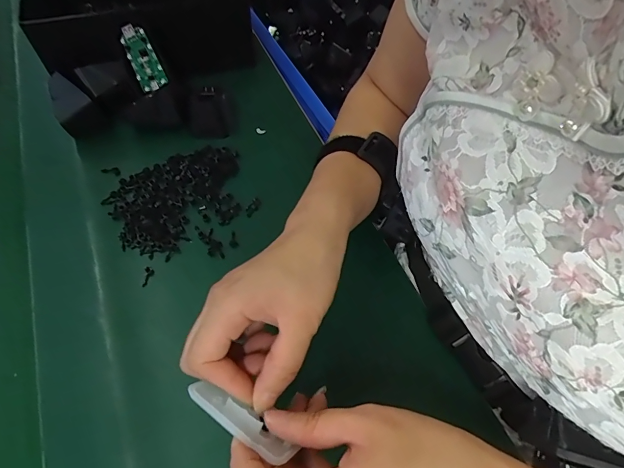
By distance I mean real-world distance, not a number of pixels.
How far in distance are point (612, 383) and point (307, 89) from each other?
46.5cm

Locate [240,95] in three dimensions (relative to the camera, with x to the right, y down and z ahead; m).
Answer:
(-0.081, -0.156, 0.443)

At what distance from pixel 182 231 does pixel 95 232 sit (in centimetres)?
7.6

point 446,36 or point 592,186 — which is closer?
point 592,186

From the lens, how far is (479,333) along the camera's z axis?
0.900 ft

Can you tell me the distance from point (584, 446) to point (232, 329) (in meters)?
0.20

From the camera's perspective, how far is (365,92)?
34.1 cm

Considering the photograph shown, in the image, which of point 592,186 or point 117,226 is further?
point 117,226

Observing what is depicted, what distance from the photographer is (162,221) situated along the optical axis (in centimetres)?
36.3

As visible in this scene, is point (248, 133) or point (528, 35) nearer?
point (528, 35)

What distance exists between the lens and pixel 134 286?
0.33m

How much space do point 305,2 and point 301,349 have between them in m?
0.74

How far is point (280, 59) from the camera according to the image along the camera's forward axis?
480mm

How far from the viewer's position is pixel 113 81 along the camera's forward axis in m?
0.41

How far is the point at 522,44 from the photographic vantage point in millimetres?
181

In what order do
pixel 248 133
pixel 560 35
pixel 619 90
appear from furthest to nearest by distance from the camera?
1. pixel 248 133
2. pixel 560 35
3. pixel 619 90

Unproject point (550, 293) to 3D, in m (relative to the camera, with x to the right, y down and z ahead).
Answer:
(0.101, 0.025, 0.166)

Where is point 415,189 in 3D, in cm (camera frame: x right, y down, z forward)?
(6.3, -2.7, 23.9)

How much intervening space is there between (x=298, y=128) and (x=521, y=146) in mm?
271

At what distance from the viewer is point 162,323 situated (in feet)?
1.06

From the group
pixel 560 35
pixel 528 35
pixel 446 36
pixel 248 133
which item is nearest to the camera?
pixel 560 35

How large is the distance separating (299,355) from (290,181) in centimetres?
20.8

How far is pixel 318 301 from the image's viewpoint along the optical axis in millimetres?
232
